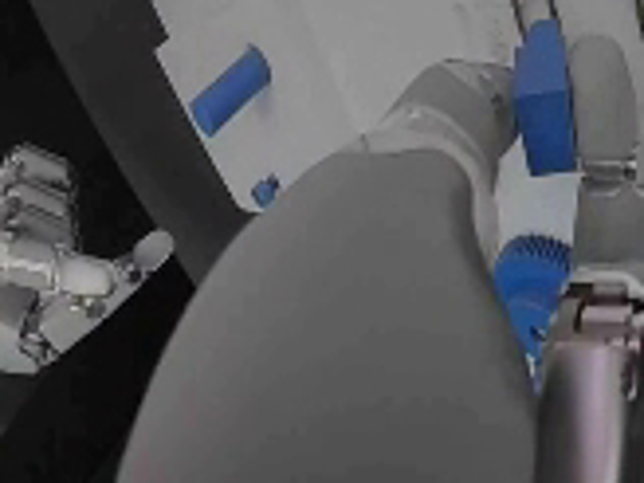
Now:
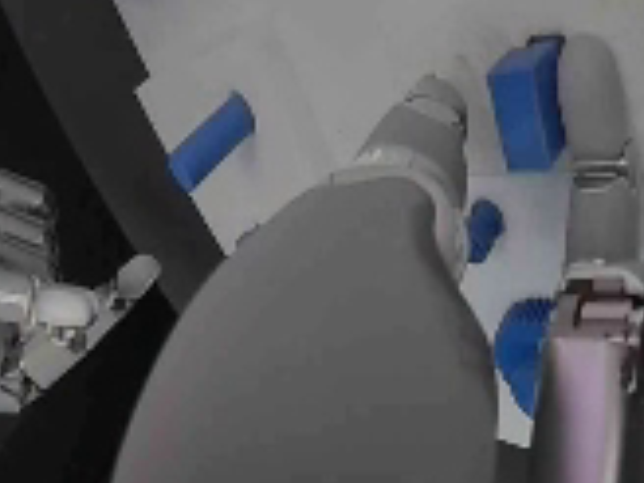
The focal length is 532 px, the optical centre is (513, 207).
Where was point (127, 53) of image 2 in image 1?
[147, 15]
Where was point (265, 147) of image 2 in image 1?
[280, 97]
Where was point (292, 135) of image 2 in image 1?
[306, 85]
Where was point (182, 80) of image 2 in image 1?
[200, 36]
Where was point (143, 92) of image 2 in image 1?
[162, 52]
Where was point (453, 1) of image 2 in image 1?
out of view
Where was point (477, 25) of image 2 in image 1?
out of view
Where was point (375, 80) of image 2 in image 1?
[381, 30]
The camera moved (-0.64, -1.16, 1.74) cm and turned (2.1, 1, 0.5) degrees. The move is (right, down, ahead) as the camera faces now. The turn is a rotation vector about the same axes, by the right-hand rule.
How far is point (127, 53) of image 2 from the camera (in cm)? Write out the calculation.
Match in image 1: (147, 15)
Lens distortion: too large to triangulate
Depth by eye ≈ 28.7 cm
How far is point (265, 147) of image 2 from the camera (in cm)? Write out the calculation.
Match in image 1: (280, 97)
Lens distortion: too large to triangulate
Depth by eye ≈ 22.0 cm
